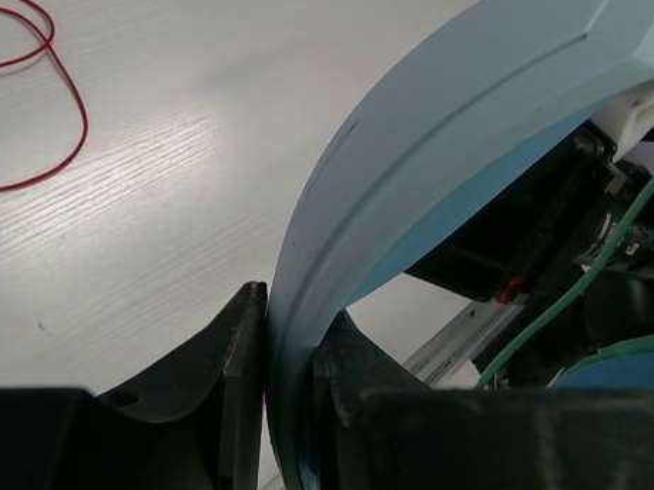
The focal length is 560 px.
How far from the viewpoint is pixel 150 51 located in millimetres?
473

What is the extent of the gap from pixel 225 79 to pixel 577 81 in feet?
1.500

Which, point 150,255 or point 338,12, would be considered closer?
point 150,255

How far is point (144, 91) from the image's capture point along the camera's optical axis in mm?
461

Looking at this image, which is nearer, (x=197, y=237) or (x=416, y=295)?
(x=197, y=237)

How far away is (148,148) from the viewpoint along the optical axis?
0.451 metres

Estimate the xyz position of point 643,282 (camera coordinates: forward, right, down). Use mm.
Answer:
(466, 261, 31)

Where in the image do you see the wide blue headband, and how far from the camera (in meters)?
[463, 126], 0.086 meters

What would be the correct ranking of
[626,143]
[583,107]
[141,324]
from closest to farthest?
[583,107] → [626,143] → [141,324]

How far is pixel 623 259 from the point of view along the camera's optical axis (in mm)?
305

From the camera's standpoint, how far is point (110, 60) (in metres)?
0.454

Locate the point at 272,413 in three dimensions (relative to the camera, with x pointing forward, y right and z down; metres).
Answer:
(0.115, -0.011, 0.035)

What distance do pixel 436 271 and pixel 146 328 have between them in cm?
23.2

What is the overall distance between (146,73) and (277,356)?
1.377 ft

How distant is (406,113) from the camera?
9.5cm

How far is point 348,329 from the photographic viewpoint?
0.108m

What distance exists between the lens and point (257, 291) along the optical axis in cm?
13.7

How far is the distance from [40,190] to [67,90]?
0.087 meters
